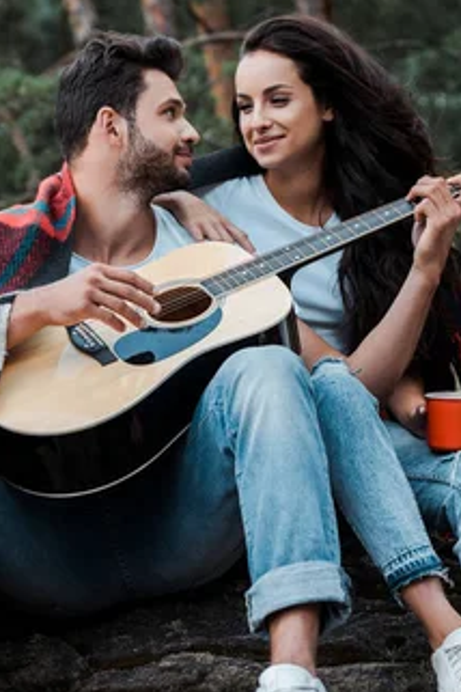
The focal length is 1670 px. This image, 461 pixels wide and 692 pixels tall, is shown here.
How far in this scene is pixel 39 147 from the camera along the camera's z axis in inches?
484

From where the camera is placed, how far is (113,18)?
15.6 meters

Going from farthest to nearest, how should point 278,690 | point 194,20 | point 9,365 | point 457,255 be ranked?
point 194,20
point 457,255
point 9,365
point 278,690

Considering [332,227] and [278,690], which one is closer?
[278,690]

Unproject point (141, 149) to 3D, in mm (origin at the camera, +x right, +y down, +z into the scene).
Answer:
(-213, -466, 4014)

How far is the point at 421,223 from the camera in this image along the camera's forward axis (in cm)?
383

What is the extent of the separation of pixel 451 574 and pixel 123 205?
119 centimetres

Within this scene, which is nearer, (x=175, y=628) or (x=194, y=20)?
(x=175, y=628)

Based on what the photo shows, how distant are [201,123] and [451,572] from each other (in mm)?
6680

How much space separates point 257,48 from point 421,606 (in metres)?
1.62

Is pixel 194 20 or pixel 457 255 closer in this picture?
pixel 457 255

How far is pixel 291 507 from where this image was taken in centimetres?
313

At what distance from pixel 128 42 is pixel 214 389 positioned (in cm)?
113

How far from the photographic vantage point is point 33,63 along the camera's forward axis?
16.8 meters

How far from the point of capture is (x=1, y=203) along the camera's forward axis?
12981mm

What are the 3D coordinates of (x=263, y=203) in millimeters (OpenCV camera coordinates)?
(84, -358, 4248)

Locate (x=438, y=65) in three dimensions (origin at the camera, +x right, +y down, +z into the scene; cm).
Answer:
(152, -204, 1236)

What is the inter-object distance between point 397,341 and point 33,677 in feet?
3.97

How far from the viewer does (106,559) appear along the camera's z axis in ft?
12.2

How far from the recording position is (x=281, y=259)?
378cm

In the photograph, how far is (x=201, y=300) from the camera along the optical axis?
367cm

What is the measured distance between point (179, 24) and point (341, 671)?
1073cm

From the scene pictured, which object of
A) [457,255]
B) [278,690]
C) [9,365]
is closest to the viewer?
[278,690]
